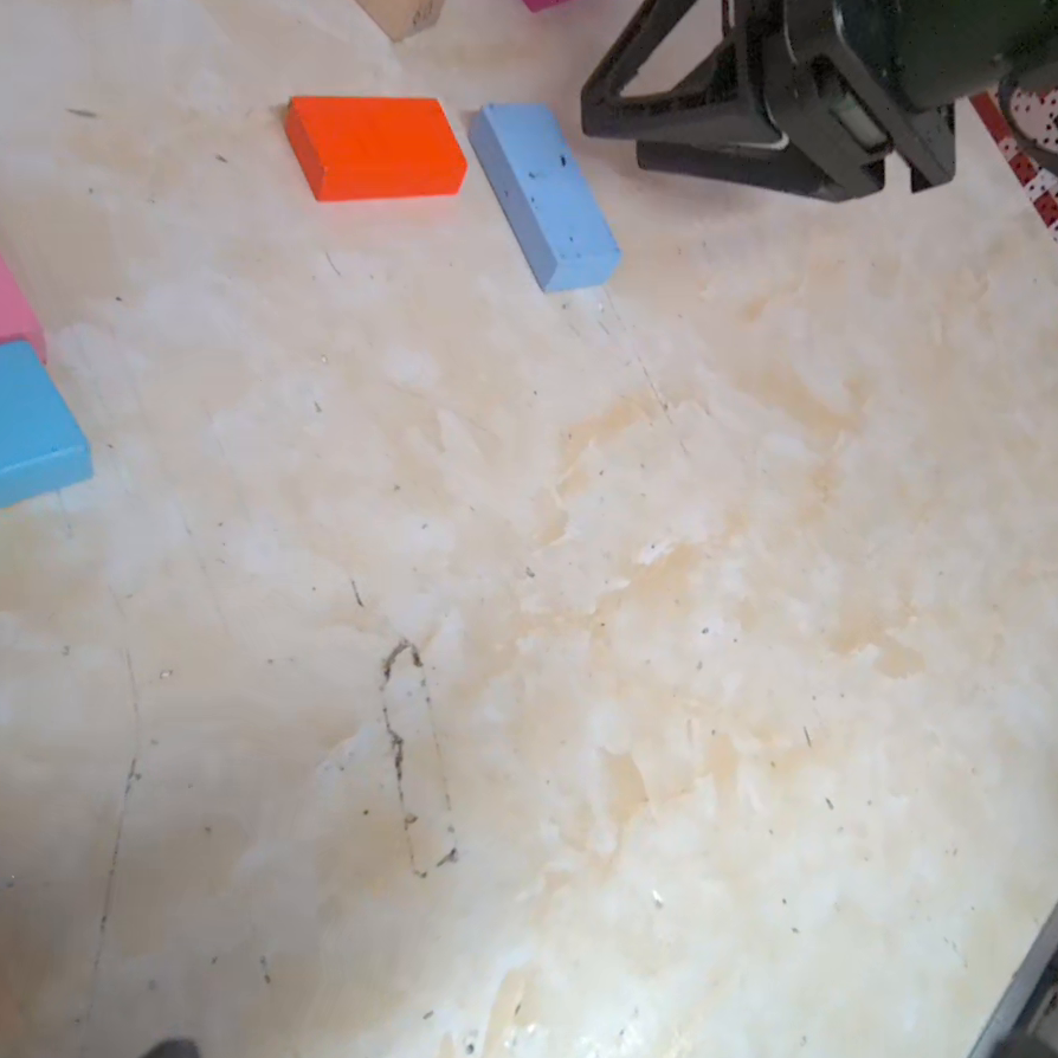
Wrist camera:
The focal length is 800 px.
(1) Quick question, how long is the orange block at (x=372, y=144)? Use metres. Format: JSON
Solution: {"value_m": 0.052}
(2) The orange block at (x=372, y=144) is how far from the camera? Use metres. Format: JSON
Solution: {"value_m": 0.245}
